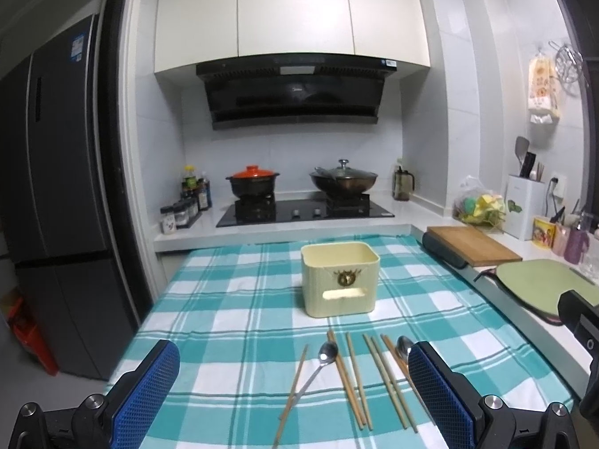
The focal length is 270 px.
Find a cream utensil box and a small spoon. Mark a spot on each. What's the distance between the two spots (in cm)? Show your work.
Cream utensil box: at (340, 272), depth: about 54.9 cm
Small spoon: at (328, 352), depth: about 46.8 cm
Gap in the image plane: about 14.4 cm
Depth gap = 54.9 - 46.8 = 8.1 cm
Total distance = sqrt(gap in the image plane^2 + depth gap^2) = sqrt(14.4^2 + 8.1^2) = 16.5 cm
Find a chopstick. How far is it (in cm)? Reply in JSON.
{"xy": [288, 406], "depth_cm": 37.8}
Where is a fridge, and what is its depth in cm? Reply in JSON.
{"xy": [64, 254], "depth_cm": 91.2}
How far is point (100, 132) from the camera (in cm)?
71.9
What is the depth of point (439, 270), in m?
0.765
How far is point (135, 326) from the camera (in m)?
1.059
